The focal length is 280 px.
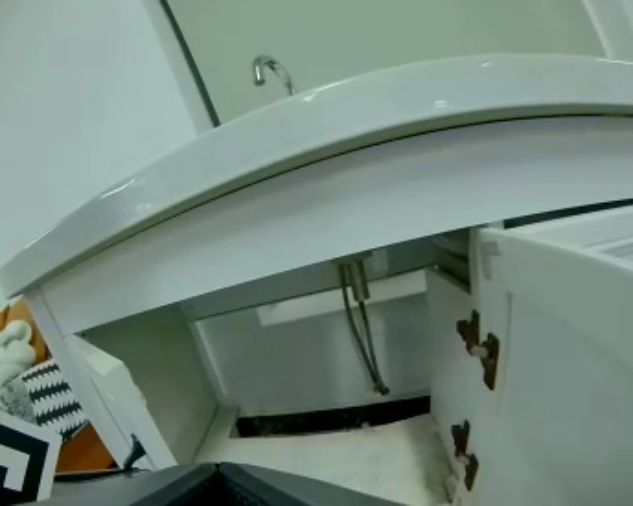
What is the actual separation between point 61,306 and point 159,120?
633mm

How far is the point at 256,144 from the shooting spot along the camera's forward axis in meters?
0.232

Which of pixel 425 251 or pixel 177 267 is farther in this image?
pixel 425 251

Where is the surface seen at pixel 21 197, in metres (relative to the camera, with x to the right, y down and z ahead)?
(-1.096, -0.311, 0.710)

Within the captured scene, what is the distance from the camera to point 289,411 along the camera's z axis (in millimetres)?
846

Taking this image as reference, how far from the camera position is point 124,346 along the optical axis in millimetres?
418

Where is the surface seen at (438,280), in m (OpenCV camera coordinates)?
(0.206, 0.039, 0.483)

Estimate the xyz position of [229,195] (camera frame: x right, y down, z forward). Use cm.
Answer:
(-8.4, -6.0, 27.5)

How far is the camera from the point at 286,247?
284 millimetres

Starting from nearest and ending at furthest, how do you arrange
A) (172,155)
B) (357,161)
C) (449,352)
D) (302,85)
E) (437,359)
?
(172,155), (357,161), (449,352), (437,359), (302,85)

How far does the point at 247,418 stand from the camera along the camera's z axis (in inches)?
33.63

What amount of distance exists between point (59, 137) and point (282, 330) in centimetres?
100.7

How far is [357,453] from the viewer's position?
1.684 ft

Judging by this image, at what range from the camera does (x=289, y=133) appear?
232 millimetres

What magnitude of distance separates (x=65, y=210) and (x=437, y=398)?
122.8cm

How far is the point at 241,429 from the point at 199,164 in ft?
3.146

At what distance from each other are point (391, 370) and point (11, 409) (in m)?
1.049

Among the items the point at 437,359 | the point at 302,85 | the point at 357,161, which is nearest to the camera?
the point at 357,161

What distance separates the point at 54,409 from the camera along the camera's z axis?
420 millimetres

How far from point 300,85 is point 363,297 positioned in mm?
701

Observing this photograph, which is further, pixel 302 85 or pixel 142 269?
pixel 302 85

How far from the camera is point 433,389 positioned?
0.567 metres

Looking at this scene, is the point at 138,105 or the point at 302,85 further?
the point at 302,85
